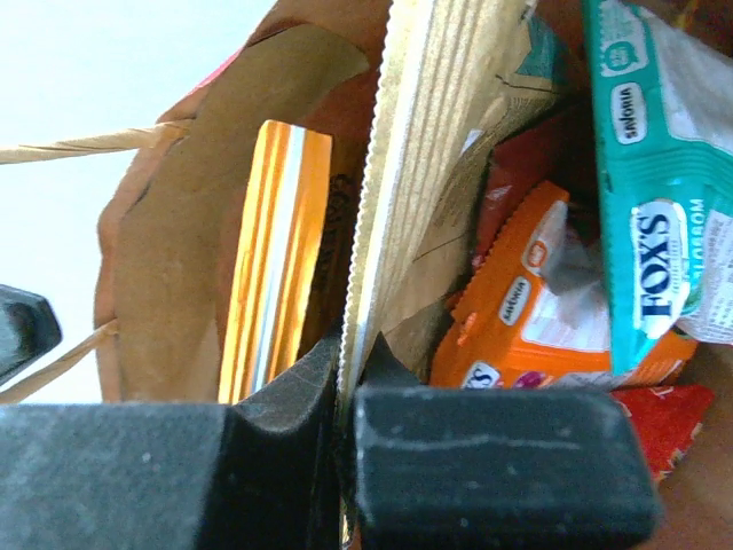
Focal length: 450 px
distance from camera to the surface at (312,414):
7.1 cm
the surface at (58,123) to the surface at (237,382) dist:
36.3 cm
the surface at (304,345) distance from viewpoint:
11.8 cm
